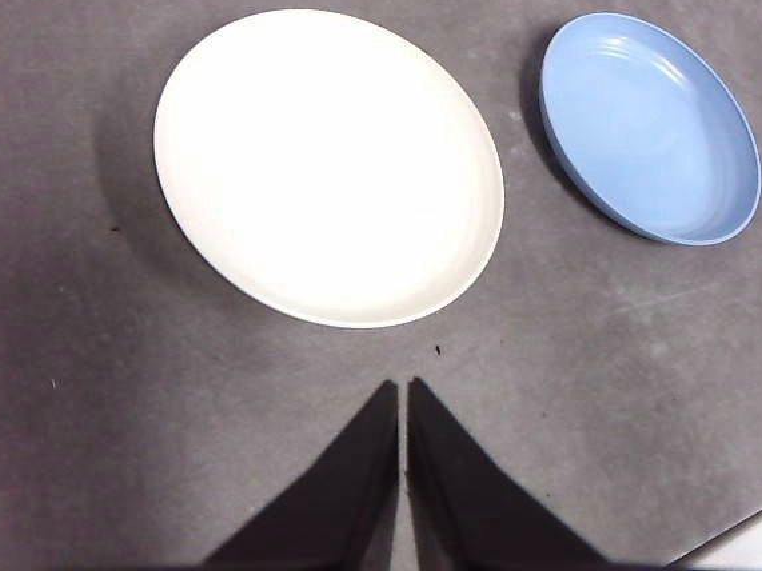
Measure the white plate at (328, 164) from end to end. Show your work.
Physical size ≈ 20.2 cm
Opposite edges: (165, 86), (493, 250)
Size in the image = √((493 - 165)² + (250 - 86)²) = 367 px
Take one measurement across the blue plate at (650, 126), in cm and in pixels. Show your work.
Physical size ≈ 20.1 cm
Opposite edges: (553, 37), (744, 228)
Size in the image = √((744 - 553)² + (228 - 37)²) = 270 px
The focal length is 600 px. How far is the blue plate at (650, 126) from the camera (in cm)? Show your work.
Distance from the camera = focal length × physical size / size in the image = 600 × 20.1 / 270 = 44.7 cm
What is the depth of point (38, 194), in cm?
30.0
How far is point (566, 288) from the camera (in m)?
0.401
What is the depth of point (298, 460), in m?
0.299
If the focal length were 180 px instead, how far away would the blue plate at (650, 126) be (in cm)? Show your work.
Distance from the camera = focal length × physical size / size in the image = 180 × 20.1 / 270 = 13.4 cm
